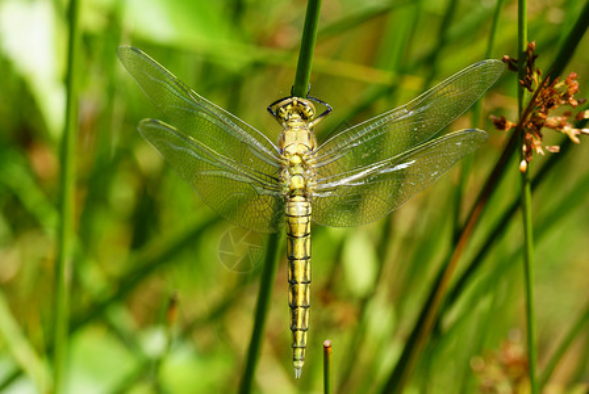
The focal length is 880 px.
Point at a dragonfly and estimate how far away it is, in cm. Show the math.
Location: (306, 164)
Edges: (170, 162), (485, 138)
Size in pixels = √((485 - 170)² + (162 - 138)²) = 316 px
Real size ≈ 5.3 cm
Distance = focal length · real size / size in pixels = 880 · 5.3 / 316 = 14.8 cm
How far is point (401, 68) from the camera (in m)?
0.171
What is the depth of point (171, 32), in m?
0.169
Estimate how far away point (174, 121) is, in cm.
14.5
